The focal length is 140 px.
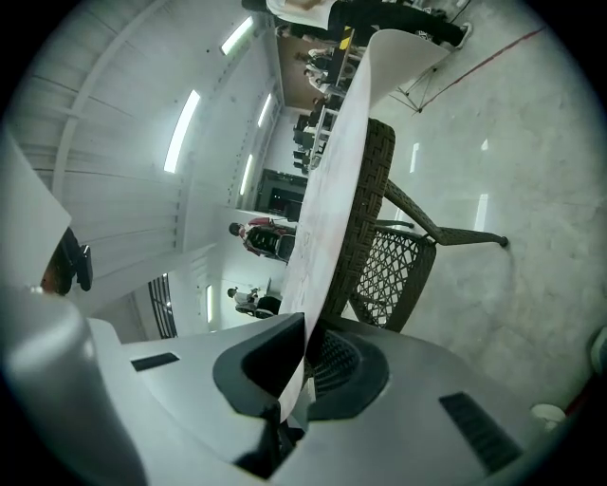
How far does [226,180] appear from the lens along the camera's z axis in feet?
11.021

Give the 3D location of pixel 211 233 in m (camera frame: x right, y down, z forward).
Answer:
(-2.430, -0.278, 3.352)

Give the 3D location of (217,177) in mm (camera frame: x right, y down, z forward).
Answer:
(-2102, -1618, 2992)

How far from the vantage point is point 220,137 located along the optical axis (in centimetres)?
256.2

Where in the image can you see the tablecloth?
[327, 199]

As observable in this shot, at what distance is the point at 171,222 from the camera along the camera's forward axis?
200.8cm

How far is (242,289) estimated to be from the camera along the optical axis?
3.597 m

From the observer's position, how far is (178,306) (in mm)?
2459

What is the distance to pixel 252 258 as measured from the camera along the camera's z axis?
11.456 ft

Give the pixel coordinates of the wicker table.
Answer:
[377,189]

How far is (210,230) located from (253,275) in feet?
5.381

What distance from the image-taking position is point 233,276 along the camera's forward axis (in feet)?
11.676

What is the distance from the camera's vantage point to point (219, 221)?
3.397 meters
